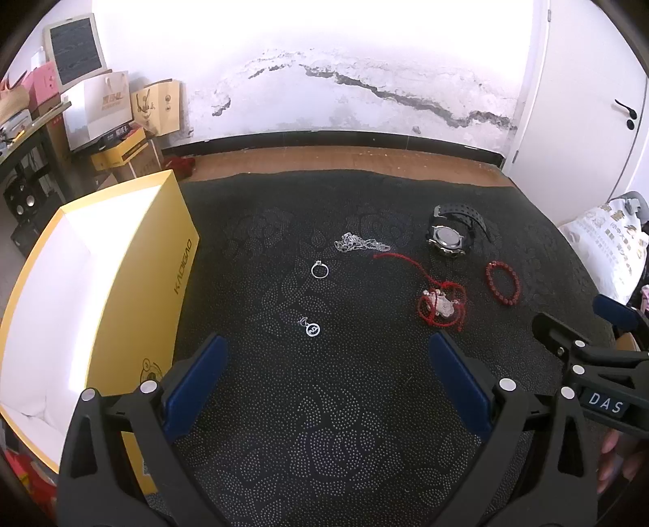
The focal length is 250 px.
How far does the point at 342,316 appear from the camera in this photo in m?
0.24

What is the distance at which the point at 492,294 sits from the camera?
25.3 cm

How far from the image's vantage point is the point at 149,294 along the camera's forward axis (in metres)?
0.17

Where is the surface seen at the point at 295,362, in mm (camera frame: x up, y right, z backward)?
(-89, -27, -207)

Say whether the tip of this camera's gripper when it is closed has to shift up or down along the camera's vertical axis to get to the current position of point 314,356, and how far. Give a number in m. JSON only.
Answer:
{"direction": "down", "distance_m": 0.049}

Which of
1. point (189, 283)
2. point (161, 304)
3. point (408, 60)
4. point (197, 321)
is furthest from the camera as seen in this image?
point (408, 60)

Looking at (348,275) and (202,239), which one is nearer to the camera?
(348,275)

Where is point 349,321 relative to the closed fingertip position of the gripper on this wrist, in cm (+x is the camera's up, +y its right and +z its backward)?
(-2.2, 2.3, -10.5)

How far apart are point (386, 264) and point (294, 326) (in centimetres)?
12.7

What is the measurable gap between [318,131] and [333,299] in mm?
1404

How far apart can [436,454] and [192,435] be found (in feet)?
0.69

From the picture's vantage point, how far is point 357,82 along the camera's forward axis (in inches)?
44.86

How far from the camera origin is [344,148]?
4.715 ft

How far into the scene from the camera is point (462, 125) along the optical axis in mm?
1295

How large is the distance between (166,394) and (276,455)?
144 millimetres

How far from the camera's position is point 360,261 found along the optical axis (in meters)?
0.28

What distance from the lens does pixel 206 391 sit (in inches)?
3.26

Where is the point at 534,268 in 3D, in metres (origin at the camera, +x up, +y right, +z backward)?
(-0.010, 0.317, -0.280)

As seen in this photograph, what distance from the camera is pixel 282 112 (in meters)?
1.27

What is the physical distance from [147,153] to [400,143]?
154.9 centimetres

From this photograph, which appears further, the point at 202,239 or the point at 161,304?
the point at 202,239

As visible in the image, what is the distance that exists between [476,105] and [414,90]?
456 mm

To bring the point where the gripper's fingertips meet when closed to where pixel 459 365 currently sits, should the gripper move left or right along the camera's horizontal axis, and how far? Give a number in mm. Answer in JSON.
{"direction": "right", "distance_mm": 51}

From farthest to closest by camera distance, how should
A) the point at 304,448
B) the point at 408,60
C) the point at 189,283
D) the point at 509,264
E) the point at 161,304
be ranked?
the point at 408,60
the point at 509,264
the point at 189,283
the point at 161,304
the point at 304,448

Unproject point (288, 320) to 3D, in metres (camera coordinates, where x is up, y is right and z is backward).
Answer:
(-0.056, -0.036, -0.235)

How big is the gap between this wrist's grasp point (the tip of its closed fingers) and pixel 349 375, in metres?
0.10

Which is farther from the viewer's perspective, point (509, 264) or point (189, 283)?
point (509, 264)
